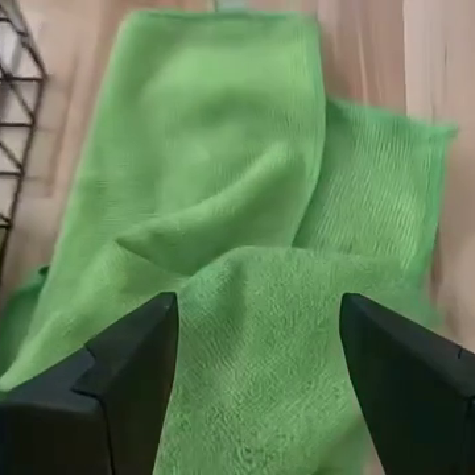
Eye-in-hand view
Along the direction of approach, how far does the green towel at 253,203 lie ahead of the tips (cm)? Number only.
8.8
